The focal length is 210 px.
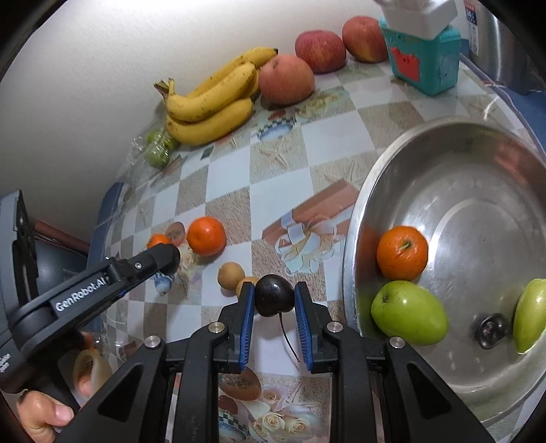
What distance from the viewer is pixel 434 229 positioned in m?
0.123

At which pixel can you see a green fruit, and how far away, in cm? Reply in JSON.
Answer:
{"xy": [410, 312], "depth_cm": 9.2}

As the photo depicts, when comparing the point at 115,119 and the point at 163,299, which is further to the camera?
the point at 115,119

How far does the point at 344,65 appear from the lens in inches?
8.60

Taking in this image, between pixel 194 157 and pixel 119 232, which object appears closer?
pixel 194 157

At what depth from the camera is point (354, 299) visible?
11.2 centimetres

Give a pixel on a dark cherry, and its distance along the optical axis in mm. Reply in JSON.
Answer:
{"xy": [275, 298], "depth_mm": 123}

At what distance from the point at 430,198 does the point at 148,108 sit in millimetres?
533

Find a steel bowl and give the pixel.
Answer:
(478,170)

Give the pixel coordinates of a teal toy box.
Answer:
[423, 65]

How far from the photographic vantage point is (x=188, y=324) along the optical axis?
8.22 inches

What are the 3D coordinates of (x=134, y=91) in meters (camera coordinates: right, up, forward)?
(-0.300, 0.314, 0.303)

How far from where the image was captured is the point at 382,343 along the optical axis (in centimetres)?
7.0

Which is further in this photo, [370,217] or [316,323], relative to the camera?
[370,217]

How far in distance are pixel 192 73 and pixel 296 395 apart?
50.2 centimetres

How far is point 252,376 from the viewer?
0.157 metres

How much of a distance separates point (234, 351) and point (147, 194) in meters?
0.380

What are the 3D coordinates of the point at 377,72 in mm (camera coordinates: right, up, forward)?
(141, 216, 190)

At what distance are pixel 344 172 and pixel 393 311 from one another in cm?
12.6

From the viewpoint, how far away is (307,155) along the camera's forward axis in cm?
19.8

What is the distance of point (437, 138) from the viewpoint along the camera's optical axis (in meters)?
0.113
